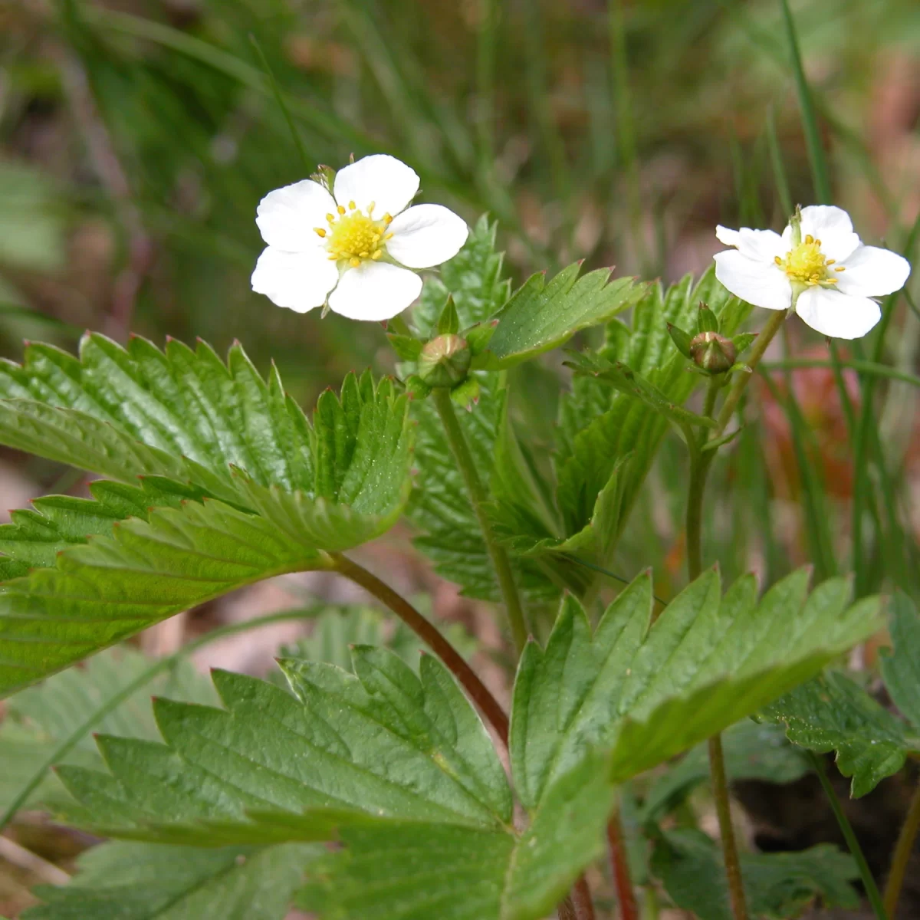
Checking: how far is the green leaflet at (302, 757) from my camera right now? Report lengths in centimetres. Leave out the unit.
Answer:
10.7
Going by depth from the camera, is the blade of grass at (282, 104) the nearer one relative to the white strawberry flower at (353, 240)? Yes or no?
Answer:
No
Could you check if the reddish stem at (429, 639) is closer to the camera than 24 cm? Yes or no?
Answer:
Yes
